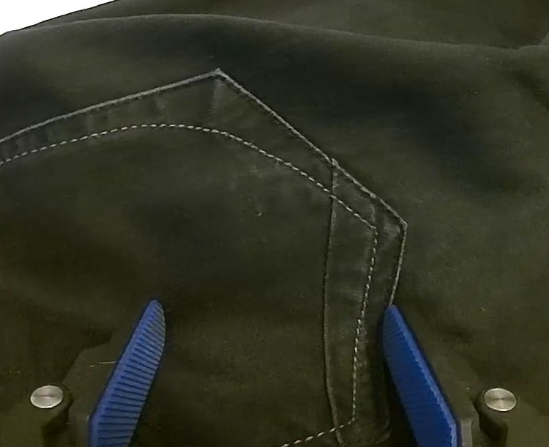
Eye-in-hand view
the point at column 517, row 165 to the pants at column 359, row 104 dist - 2 inches
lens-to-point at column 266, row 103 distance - 5 inches
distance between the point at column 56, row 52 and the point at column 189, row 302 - 4 inches
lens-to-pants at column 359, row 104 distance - 5 inches
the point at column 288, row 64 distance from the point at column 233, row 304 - 3 inches
